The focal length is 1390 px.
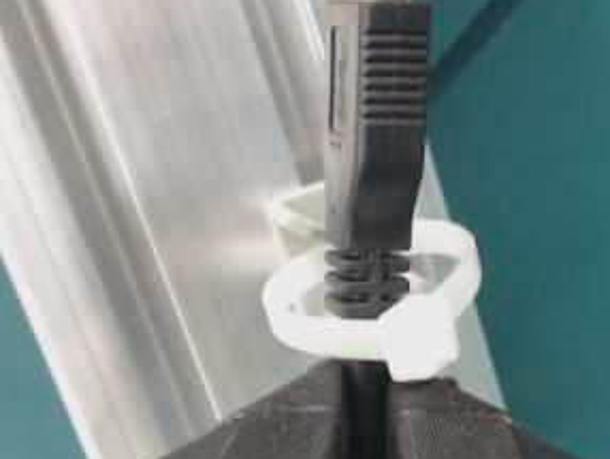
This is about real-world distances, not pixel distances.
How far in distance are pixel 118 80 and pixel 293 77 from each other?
0.074ft

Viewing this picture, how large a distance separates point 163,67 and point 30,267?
1.23 inches

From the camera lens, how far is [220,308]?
19.0 cm

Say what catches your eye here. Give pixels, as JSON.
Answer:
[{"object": "thin black USB cable", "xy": [372, 120]}]

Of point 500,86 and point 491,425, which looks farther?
point 500,86

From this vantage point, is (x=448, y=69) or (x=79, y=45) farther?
(x=448, y=69)

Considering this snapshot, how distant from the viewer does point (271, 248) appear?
0.190 meters

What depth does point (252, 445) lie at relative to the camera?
0.121m

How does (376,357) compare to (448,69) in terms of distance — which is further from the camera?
(448,69)

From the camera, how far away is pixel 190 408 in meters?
0.192

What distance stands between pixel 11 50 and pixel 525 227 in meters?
0.090

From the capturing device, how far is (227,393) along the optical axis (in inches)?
7.61

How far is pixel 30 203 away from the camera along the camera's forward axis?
0.182 metres

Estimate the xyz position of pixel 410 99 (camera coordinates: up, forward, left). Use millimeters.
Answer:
(12, 132, -10)

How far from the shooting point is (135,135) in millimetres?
184

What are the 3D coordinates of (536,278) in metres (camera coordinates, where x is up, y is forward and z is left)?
(-0.008, 0.230, -0.039)

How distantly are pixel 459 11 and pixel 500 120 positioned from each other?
0.019m

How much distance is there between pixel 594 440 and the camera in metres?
0.239
